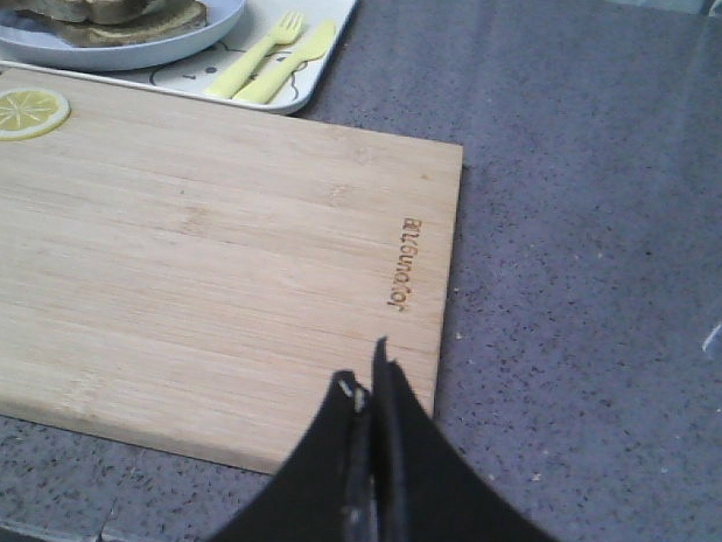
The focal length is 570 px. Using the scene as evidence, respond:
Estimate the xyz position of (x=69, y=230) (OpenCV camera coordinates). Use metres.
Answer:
(-0.154, -0.021, 0.303)

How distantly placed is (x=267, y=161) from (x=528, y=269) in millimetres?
171

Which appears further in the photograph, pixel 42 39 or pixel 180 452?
pixel 42 39

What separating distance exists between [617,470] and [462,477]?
8.32 inches

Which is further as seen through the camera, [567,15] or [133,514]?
[567,15]

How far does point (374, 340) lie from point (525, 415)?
7.7 centimetres

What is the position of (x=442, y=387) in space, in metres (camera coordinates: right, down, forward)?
(0.039, 0.055, 0.275)

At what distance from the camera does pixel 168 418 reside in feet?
0.78

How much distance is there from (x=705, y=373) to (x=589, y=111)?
0.825 feet

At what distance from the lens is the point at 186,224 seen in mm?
313

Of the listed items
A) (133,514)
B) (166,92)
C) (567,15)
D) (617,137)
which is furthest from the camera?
(567,15)

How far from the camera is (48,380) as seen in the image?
0.24m

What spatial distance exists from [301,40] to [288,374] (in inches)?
13.99

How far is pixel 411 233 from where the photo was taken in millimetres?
323

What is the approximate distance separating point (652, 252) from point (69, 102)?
0.39 meters

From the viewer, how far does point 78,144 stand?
0.35m

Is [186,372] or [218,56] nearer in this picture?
[186,372]

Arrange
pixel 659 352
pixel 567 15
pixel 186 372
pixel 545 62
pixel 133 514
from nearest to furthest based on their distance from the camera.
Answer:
pixel 133 514, pixel 186 372, pixel 659 352, pixel 545 62, pixel 567 15

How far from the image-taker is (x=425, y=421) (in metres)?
0.09

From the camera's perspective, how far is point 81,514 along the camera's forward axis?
22.4 cm

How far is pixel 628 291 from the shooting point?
1.082 feet

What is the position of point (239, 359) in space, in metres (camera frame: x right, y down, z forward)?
(-0.054, 0.039, 0.257)

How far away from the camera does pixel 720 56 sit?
0.56 meters
